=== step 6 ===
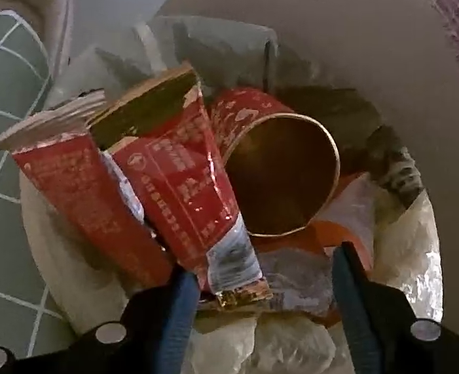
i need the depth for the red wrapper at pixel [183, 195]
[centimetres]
10.1 centimetres
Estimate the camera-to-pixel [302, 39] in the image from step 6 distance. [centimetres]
26.1 centimetres
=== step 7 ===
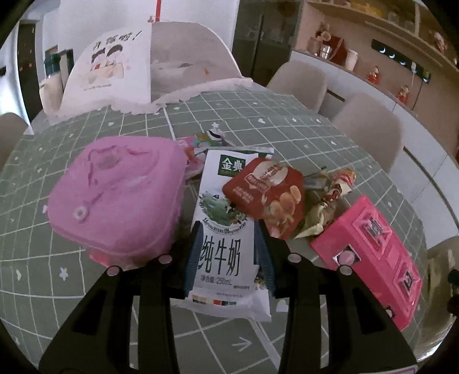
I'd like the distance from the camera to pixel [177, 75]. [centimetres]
41.6 centimetres
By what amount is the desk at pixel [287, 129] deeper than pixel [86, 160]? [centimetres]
25.5 centimetres
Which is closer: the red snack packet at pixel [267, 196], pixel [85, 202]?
pixel [85, 202]
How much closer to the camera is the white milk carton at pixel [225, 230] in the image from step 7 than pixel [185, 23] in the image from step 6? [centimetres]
9.8 centimetres
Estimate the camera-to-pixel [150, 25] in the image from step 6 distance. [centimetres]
22.0 centimetres
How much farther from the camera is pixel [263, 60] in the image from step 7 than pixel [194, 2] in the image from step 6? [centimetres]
98.9 centimetres
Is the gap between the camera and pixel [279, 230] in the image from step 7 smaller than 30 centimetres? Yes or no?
yes
